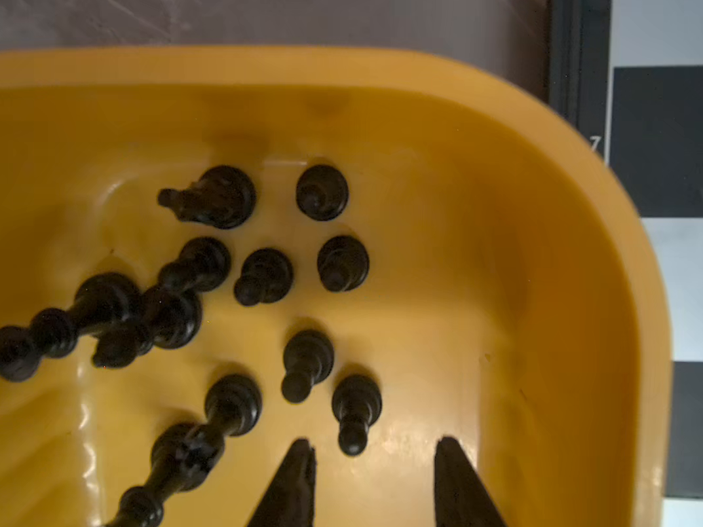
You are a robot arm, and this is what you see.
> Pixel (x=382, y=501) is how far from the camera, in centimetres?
15.4 cm
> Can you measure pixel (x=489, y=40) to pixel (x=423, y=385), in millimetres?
101 mm
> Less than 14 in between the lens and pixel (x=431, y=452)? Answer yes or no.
yes
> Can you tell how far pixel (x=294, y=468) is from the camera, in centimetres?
8.8 cm
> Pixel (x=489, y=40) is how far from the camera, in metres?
0.122 m
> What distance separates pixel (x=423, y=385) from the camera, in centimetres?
14.4 cm
